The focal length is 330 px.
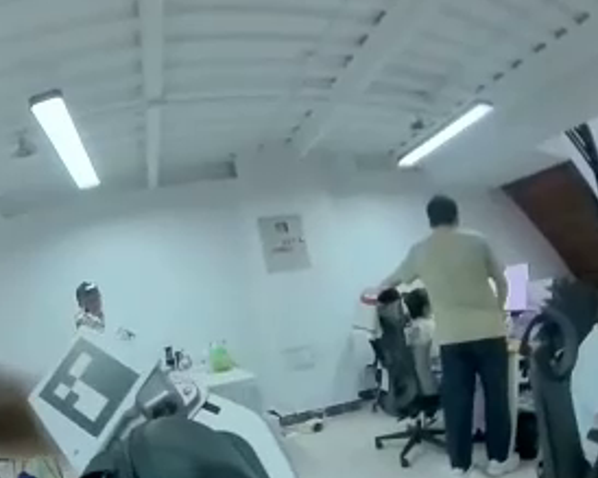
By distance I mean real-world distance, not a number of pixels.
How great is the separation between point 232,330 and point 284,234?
3.852 ft

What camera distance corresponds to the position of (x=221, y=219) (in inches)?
140.78

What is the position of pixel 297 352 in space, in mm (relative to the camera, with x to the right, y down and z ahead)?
(36, 1159, 3442)

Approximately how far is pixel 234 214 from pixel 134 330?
1638 mm

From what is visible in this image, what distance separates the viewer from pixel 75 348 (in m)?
0.165

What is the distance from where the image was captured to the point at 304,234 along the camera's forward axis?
12.540ft

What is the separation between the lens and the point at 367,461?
2.312 meters

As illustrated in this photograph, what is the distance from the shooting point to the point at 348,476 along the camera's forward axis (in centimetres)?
209.2

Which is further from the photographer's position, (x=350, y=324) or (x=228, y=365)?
(x=350, y=324)

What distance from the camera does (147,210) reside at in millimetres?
3313

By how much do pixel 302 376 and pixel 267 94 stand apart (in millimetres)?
2689

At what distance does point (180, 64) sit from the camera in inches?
89.04

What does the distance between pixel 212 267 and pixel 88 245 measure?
133.9cm

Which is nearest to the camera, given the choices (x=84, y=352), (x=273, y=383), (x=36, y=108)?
(x=84, y=352)

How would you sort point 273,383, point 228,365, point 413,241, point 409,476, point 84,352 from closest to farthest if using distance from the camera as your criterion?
1. point 84,352
2. point 409,476
3. point 228,365
4. point 273,383
5. point 413,241

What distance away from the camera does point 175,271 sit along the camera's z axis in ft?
10.593

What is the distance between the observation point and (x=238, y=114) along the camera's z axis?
3115mm

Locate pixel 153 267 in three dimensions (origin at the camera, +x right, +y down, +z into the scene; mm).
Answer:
(-1434, 235, 3158)

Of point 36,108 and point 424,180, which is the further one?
point 424,180

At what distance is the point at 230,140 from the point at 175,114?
80.2 centimetres

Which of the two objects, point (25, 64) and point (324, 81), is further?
point (324, 81)

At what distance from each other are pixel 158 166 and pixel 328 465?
10.797 ft

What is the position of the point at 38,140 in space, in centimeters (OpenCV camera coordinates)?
(-201.8, -100.4, 225.4)
